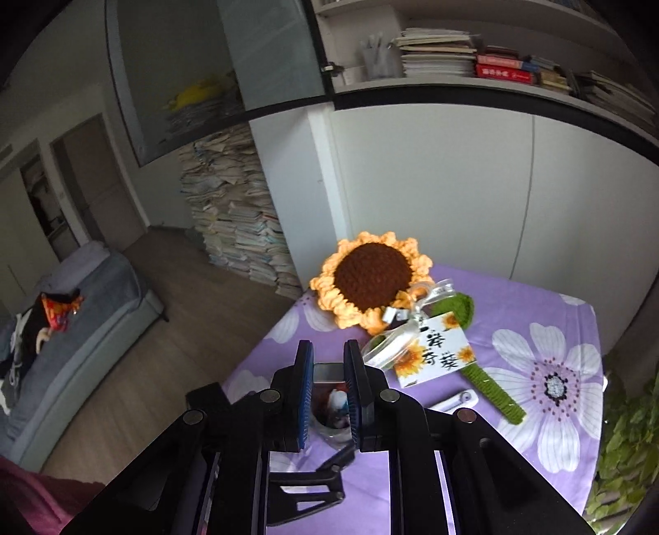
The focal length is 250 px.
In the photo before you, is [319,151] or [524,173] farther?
[319,151]

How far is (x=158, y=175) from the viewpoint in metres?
2.062

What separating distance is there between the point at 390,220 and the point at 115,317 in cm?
140.8

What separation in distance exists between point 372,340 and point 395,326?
4.6 cm

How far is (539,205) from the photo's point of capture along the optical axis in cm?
43.0

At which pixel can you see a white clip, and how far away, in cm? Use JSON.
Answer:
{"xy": [451, 400], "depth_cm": 26.6}

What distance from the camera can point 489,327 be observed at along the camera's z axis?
0.344 meters

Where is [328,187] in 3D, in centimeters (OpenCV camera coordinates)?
(0.4, -26.9, 69.4)

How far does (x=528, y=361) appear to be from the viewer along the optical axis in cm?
27.6

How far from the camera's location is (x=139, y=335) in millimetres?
1156

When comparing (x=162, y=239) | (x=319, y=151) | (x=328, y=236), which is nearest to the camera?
(x=319, y=151)

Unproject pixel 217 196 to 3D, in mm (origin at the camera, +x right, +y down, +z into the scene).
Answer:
(-567, -435, 1170)

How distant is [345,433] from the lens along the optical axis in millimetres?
200

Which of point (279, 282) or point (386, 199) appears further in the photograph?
point (279, 282)

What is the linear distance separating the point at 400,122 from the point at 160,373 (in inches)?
56.35

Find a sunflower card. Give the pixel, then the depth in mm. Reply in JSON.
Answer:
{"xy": [436, 354], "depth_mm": 307}

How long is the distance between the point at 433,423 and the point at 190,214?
2.572 m

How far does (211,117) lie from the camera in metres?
0.348

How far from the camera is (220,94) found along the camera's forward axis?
1.131 feet
